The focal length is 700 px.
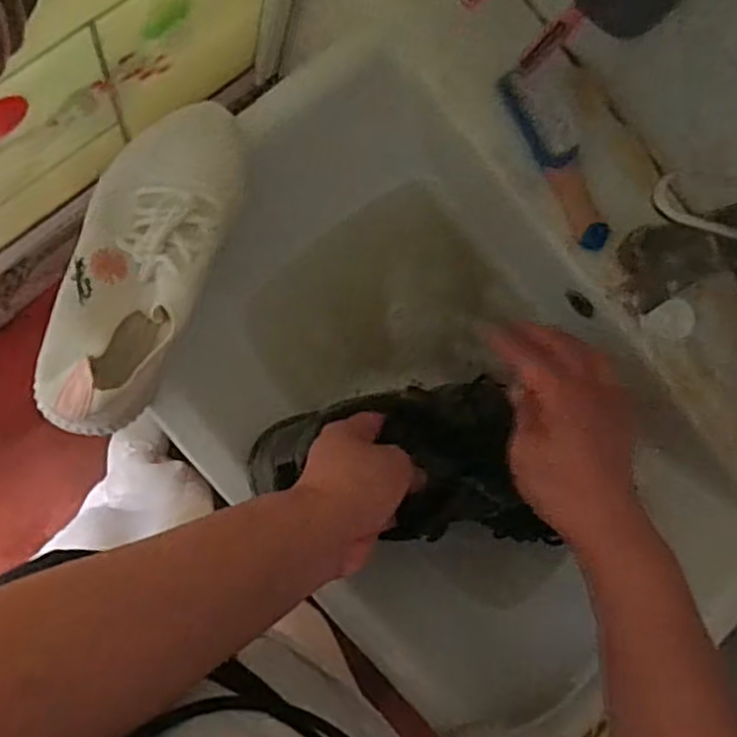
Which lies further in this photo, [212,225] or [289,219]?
[289,219]

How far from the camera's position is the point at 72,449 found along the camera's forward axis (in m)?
1.272

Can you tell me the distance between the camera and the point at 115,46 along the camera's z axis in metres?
0.718

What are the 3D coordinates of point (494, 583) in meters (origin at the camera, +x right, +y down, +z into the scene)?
(0.119, 0.204, 0.662)

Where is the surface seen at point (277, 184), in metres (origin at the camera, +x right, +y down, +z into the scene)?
(-0.087, -0.176, 0.663)

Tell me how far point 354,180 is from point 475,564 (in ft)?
1.268

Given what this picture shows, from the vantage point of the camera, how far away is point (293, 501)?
366mm

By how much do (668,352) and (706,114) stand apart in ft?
0.667

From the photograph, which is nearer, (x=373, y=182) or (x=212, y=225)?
(x=212, y=225)

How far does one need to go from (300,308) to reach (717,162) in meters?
0.385

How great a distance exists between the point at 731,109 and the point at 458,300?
275 mm

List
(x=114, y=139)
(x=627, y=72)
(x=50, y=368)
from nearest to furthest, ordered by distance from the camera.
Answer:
(x=50, y=368)
(x=627, y=72)
(x=114, y=139)

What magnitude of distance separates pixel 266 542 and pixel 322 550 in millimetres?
44

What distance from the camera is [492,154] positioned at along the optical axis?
59.1 centimetres

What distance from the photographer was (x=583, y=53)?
0.561 meters

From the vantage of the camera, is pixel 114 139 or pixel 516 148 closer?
pixel 516 148

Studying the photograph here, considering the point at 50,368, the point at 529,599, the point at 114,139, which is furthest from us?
the point at 114,139

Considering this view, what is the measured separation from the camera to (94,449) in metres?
1.276

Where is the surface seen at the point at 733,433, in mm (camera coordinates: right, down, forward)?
(329, 59, 622)

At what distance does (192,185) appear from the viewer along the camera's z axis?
1.594 ft

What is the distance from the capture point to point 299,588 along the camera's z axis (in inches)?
14.59

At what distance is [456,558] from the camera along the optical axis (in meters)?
0.672
